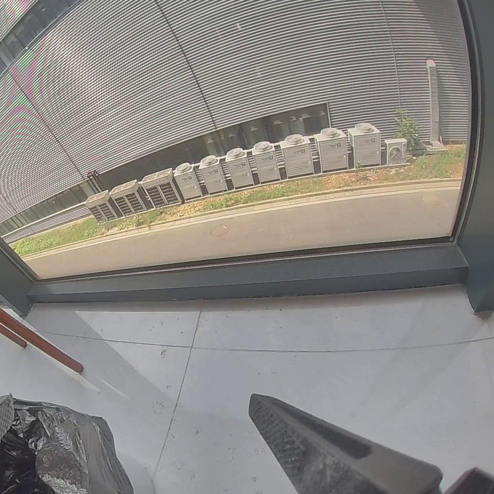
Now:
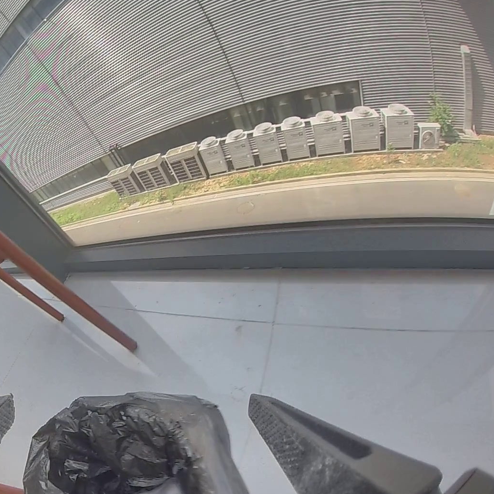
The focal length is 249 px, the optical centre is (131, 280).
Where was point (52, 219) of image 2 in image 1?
[18, 253]
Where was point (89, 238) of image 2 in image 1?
[54, 271]
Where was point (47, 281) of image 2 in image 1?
[0, 316]
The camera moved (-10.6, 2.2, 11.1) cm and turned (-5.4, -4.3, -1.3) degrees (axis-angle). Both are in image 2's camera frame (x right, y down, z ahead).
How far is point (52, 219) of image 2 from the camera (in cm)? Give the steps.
Same point in image 1: (18, 253)
Lens distortion: too large to triangulate
Estimated depth ≈ 93.6 cm
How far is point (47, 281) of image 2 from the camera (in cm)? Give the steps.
Same point in image 1: (0, 316)
Lens distortion: too large to triangulate
Estimated depth ≈ 43.6 cm
